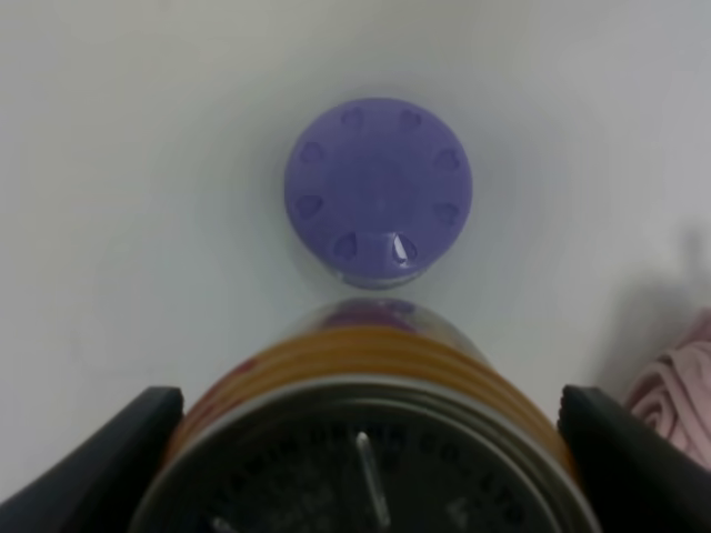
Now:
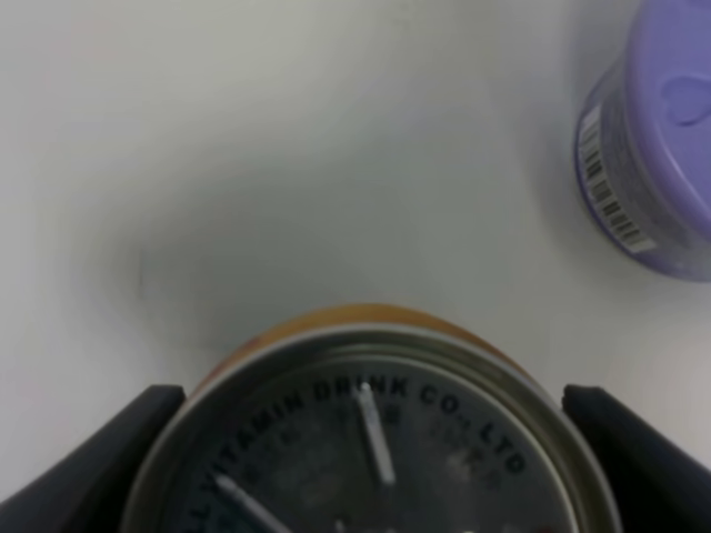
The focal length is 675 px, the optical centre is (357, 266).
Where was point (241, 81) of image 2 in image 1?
[118, 222]
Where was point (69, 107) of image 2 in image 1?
[23, 253]
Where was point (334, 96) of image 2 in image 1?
[172, 221]
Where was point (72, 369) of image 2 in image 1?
[43, 397]
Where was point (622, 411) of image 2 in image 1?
on the gripper
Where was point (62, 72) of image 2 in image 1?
[17, 235]
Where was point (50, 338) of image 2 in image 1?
[28, 382]
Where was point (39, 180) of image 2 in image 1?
[11, 297]
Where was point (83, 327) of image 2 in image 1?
[46, 373]
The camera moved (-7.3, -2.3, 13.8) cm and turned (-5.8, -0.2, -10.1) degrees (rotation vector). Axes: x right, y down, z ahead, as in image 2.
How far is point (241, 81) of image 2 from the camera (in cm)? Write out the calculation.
In image 1: (118, 222)
Lens distortion: small
Corrected for the turn = (118, 222) rotated by (5.8, 0.2, 10.1) degrees = (135, 111)
Parallax in x = 135 - 241 = -106 px
Pixels from centre = 135 - 357 = -222 px
Depth = (focal length · move right - pixels from centre · move ahead) / parallax = (675 · (-7.3) - (-222) · 13.8) / (-106) = (-4927.5 - (-3063.6)) / (-106) = -1863.9 / (-106) = 17.6 cm
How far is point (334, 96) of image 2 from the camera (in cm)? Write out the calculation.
In image 1: (172, 221)
Lens distortion: small
Corrected for the turn = (172, 221) rotated by (5.8, 0.2, 10.1) degrees = (189, 120)
Parallax in x = 189 - 334 = -145 px
Pixels from centre = 189 - 357 = -168 px
Depth = (focal length · move right - pixels from centre · move ahead) / parallax = (675 · (-7.3) - (-168) · 13.8) / (-145) = (-4927.5 - (-2318.4)) / (-145) = -2609.1 / (-145) = 18.0 cm
